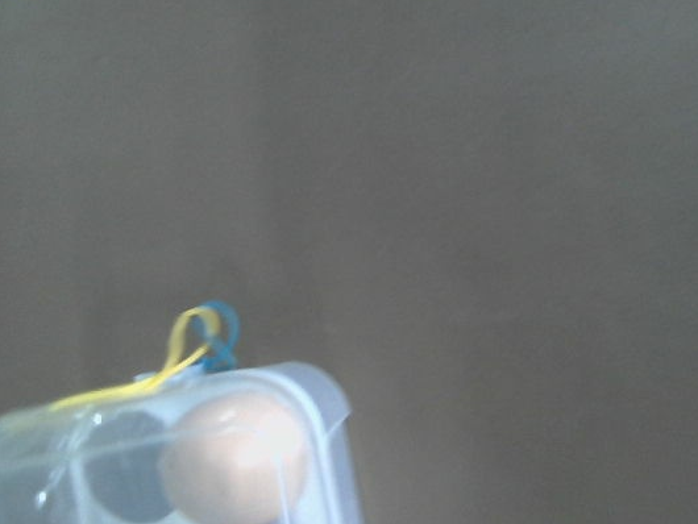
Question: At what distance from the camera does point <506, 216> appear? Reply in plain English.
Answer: The range from the camera to point <506, 216> is 21.0 cm.

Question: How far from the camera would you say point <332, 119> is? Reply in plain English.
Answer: The depth of point <332, 119> is 23.2 cm.

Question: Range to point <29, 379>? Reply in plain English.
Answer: The camera is separated from point <29, 379> by 27.4 cm.

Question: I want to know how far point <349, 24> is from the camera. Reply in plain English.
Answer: Seen from the camera, point <349, 24> lies at a depth of 23.1 cm.

